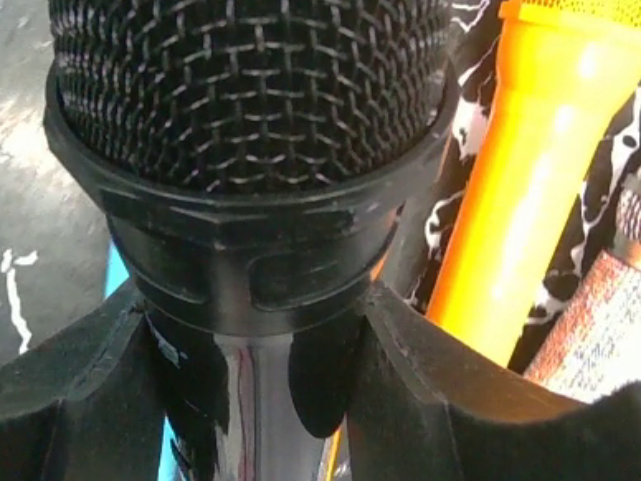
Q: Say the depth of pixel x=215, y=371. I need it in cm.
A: 10.0 centimetres
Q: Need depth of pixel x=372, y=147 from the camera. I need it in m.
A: 0.077 metres
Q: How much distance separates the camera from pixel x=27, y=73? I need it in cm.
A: 20.0 centimetres
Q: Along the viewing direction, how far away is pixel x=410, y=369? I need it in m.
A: 0.086 metres
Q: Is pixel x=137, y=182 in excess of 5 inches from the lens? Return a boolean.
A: False
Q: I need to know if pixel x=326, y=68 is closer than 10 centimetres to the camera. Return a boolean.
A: True
